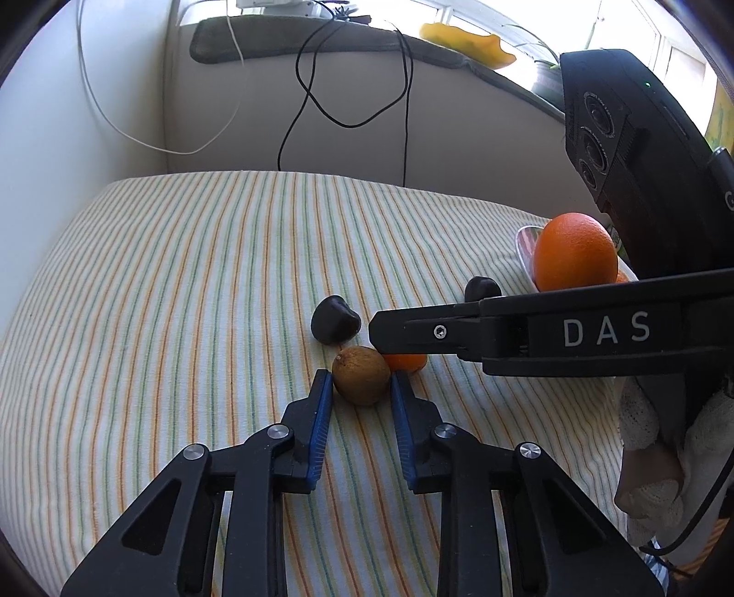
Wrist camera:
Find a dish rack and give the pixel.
no dish rack in this image
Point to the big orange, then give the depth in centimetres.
column 576, row 251, 12.7 centimetres
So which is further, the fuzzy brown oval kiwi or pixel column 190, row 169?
pixel column 190, row 169
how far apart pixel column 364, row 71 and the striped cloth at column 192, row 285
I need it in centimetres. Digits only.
38.9
